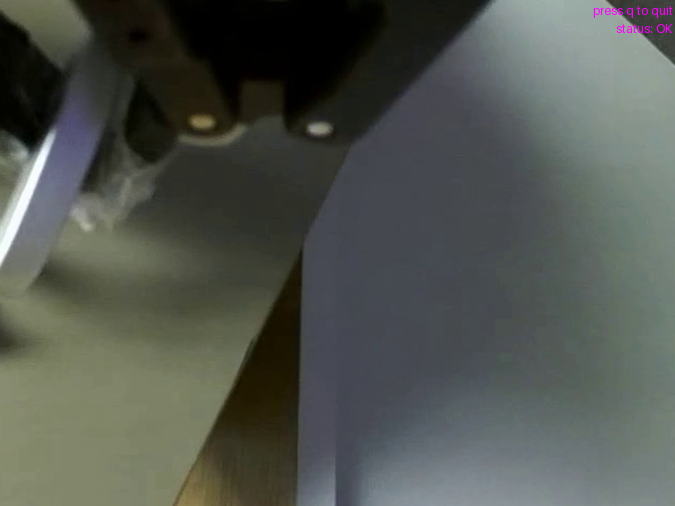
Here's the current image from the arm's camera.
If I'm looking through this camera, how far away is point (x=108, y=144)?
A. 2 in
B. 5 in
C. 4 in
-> B.
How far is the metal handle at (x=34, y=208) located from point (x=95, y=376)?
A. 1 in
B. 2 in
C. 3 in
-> C.
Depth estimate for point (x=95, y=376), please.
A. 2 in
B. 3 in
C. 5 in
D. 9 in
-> D.
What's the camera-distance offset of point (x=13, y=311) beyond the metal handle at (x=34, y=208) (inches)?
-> 2 in.
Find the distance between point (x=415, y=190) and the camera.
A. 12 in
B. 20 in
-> B.
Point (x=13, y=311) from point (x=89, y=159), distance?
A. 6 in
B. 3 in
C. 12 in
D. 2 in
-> B.
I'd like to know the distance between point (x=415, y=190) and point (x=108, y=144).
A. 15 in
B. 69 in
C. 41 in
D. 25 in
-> A.
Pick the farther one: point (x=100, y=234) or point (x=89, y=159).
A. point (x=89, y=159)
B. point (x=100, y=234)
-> B.
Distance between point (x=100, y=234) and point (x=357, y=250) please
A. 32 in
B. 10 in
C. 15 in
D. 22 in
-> B.
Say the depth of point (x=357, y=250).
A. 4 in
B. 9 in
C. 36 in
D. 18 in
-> D.
